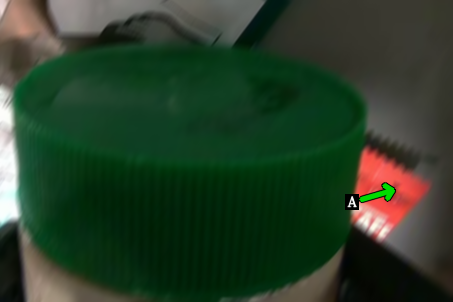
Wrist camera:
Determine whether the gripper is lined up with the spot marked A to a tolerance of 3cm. No
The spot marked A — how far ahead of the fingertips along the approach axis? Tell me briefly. 2.7cm in the pointing direction.
